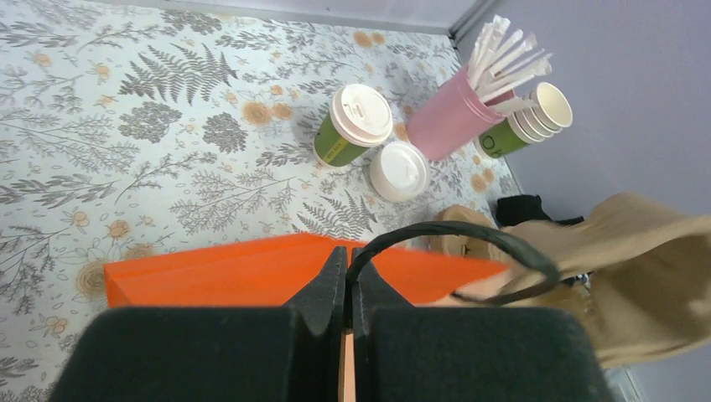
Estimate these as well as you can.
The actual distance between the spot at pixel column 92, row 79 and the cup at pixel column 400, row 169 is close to 42.4 cm.
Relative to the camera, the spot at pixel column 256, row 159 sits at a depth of 50.2 cm.
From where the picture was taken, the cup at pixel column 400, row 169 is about 56.4 cm away.
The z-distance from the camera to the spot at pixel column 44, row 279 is 35.2 cm.
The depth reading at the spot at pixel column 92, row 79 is 43.8 cm.
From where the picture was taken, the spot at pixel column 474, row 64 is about 51.8 cm away.
